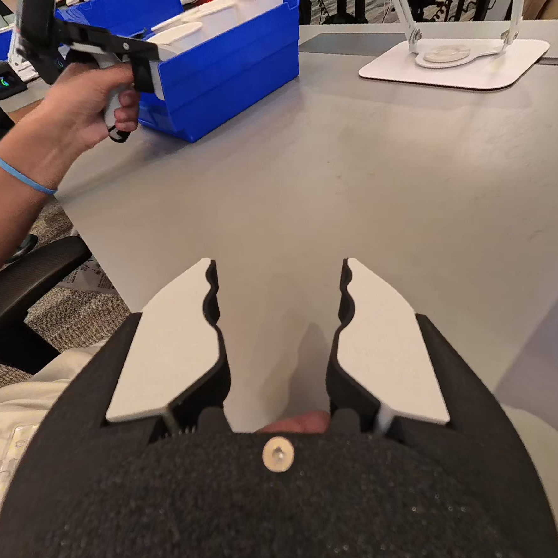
**I'd like the distance from the camera to the black chair @ (17, 287).
A) 585 millimeters B) 1022 millimeters C) 335 millimeters**
C)

**Give the depth of pixel (530, 416) relative to the camera.
A) 29 millimeters B) 80 millimeters C) 132 millimeters D) 48 millimeters**
C)

**depth check: pixel (15, 129) vs pixel (175, 144), which is farther
A) pixel (175, 144) B) pixel (15, 129)**
A)

**Pixel (184, 177) is how far from the black chair @ (17, 287)?
A) 260 millimeters B) 37 millimeters C) 71 millimeters D) 136 millimeters**
A)

**Find the distance between pixel (271, 55) and the camera.
A) 112 millimeters B) 418 millimeters C) 58 millimeters D) 216 millimeters**
B)

**Need the farther of pixel (184, 177) and pixel (251, 232) from the camera.
A) pixel (251, 232) B) pixel (184, 177)**
B)

